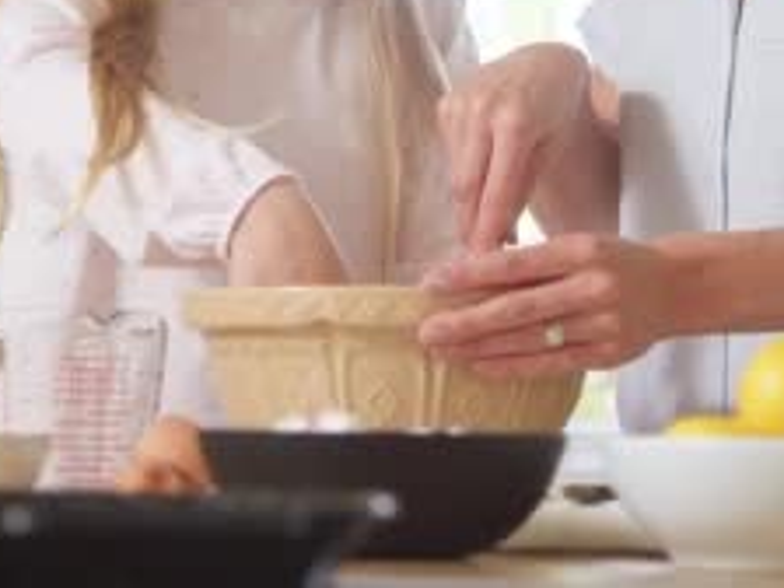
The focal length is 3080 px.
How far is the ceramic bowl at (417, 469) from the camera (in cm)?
130.6
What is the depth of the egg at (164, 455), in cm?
130.5
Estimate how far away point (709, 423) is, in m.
1.288
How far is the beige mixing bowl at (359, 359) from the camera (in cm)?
144.6
